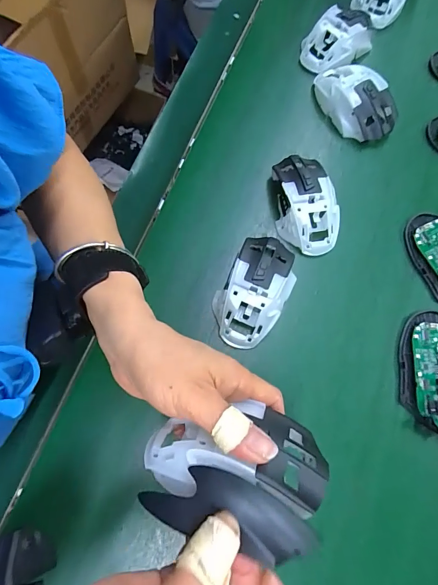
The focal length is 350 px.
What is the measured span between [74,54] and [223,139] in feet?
2.251

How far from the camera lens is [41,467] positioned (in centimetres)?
32.8

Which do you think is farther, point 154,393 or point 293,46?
point 293,46

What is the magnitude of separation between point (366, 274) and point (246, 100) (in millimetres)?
262

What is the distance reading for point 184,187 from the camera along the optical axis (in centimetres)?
40.8

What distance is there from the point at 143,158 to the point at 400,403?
0.377 meters

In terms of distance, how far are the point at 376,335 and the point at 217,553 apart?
260 millimetres

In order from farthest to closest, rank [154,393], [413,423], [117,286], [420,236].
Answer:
[420,236] → [413,423] → [117,286] → [154,393]

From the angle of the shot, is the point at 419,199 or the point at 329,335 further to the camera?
the point at 419,199

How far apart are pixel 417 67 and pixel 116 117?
1084 millimetres

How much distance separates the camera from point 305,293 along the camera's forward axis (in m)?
0.365

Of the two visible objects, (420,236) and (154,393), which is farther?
(420,236)

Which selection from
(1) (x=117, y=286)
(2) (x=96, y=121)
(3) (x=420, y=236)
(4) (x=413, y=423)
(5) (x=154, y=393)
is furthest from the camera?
(2) (x=96, y=121)

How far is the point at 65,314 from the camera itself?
259 mm

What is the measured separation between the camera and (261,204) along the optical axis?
1.300 ft

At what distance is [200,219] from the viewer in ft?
1.290

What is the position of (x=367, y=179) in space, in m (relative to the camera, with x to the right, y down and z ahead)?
(0.178, -0.136, 0.413)

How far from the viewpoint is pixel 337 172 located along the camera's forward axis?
0.417 meters

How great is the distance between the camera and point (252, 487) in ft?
0.641

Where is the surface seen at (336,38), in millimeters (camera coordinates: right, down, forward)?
(148, -318, 421)

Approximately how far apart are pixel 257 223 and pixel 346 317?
0.457ft

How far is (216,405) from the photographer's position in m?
0.207

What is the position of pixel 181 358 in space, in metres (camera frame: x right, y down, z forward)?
(-0.023, 0.040, 0.216)
